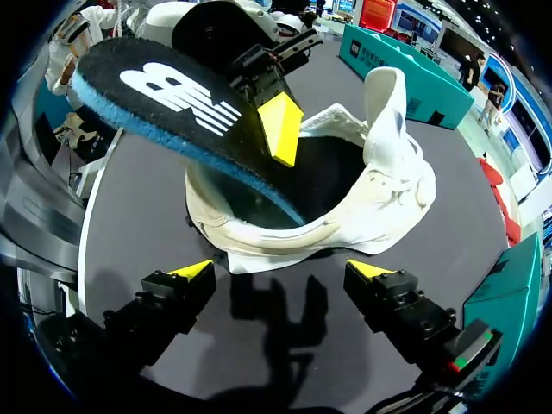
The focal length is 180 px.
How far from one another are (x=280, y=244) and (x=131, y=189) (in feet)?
0.85

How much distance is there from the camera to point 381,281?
0.06 metres

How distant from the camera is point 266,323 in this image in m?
0.15

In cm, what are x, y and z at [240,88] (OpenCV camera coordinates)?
(-3.2, -8.9, 12.7)

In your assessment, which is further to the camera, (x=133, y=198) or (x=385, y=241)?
(x=133, y=198)

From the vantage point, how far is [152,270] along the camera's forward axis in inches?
6.68

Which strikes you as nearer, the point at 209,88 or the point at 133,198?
the point at 209,88

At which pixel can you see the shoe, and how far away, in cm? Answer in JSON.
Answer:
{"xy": [362, 197], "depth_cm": 11.1}

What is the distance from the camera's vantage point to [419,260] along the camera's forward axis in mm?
182

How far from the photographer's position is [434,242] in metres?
0.19

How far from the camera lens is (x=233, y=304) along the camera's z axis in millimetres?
162

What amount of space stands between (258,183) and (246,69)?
0.10m

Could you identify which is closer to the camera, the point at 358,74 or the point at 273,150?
the point at 273,150

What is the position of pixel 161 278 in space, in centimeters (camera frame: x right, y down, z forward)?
(-5.5, 3.7, 6.6)

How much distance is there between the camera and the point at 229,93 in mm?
76

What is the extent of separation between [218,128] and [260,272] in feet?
0.51

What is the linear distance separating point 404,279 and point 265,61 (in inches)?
6.46

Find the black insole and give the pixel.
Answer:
[164,99]

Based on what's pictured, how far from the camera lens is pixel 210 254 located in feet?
0.60
